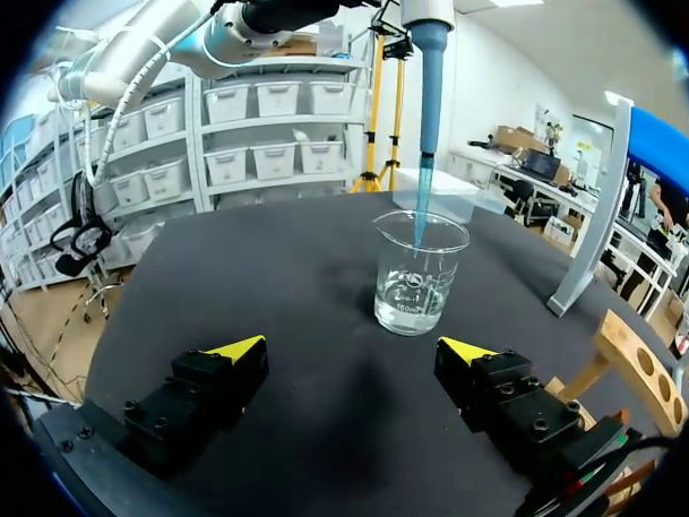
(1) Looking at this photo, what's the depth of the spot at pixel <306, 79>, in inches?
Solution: 59.3
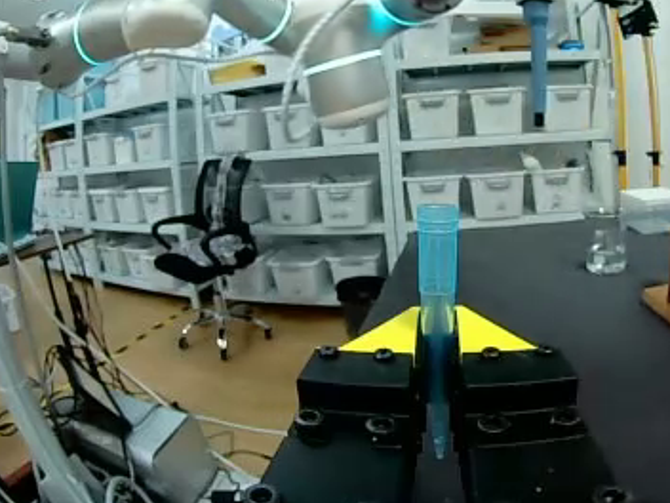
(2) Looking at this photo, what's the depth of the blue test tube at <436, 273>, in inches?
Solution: 4.1
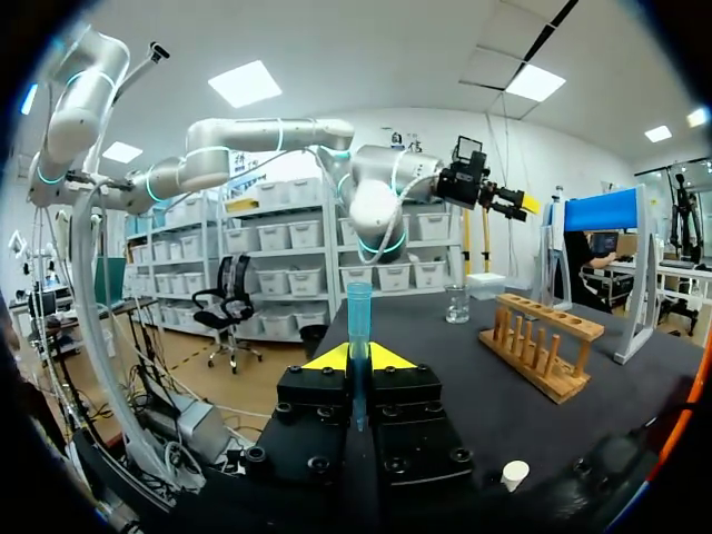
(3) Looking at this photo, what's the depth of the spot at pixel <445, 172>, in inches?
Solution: 15.4
